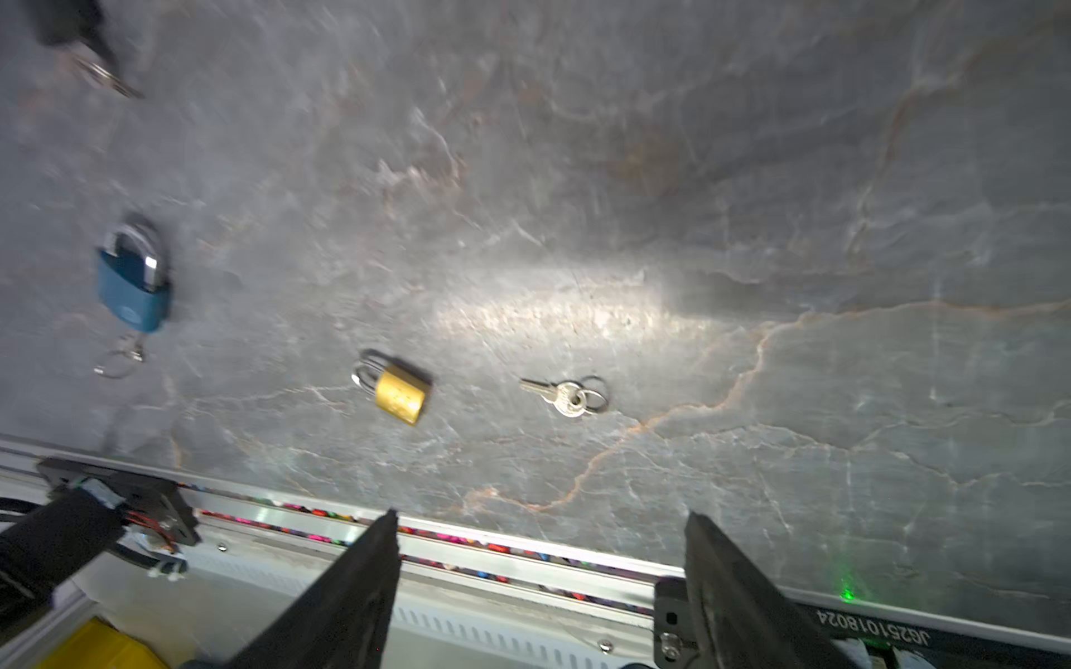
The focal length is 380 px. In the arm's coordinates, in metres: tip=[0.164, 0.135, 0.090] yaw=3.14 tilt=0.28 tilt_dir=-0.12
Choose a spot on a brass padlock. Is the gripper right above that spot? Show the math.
Brass padlock: pixel (396, 389)
Where the gripper would land: (589, 365)
Gap right in the image ≈ -0.094 m
Gap up in the image ≈ -0.022 m
Image right, in the arm's axes = (cos(yaw), sin(yaw)) = (cos(3.14), sin(3.14)) = (-1.000, 0.002)
Image up, in the arm's axes = (-sin(yaw), cos(yaw)) = (-0.002, -1.000)
Move = gap right · image right + gap up · image up = -0.094 · (-1.000, 0.002) + (-0.022) · (-0.002, -1.000) = (0.094, 0.022) m
New position = tip + move = (0.164, 0.135) + (0.094, 0.022) = (0.258, 0.157) m
Distance to move = √(0.094² + 0.022²) = 0.097 m
Lined up (within 0.02 m)? 0.097 ≥ 0.02, so no
